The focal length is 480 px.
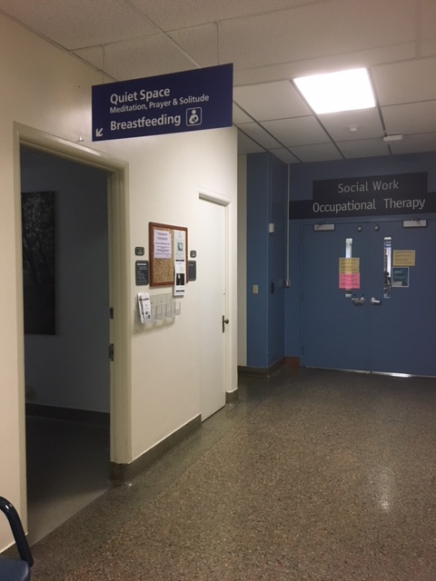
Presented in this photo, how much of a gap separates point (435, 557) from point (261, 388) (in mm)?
3412

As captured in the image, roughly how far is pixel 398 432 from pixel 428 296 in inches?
104

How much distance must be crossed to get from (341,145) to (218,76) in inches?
141

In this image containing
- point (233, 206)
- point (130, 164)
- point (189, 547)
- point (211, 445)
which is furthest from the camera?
point (233, 206)

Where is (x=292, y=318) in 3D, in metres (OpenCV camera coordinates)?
(1.10, 0.41, 7.05)

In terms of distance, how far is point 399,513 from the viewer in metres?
2.94

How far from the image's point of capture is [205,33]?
282 centimetres

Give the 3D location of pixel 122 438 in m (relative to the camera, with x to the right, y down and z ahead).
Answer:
(-0.68, 1.05, 3.42)

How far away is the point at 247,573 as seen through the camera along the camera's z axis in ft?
7.82

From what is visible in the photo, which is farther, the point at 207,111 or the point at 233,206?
the point at 233,206

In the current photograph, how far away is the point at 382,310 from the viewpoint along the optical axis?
6559 millimetres

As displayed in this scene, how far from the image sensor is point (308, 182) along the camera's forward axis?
22.6 feet

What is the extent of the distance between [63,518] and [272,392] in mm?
3137

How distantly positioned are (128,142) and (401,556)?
303 centimetres

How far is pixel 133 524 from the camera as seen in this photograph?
2834 millimetres

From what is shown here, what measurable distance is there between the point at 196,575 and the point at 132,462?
3.89 feet

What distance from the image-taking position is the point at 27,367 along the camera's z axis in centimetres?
489

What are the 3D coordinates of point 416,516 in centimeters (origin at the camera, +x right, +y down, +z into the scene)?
(120, 136, 291)

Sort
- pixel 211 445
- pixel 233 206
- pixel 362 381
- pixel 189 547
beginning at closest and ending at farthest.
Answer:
pixel 189 547 → pixel 211 445 → pixel 233 206 → pixel 362 381

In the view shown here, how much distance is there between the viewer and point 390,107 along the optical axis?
4.41m

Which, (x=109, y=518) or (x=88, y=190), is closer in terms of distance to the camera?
(x=109, y=518)

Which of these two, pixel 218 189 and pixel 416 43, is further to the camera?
pixel 218 189

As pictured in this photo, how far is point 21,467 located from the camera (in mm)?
2557
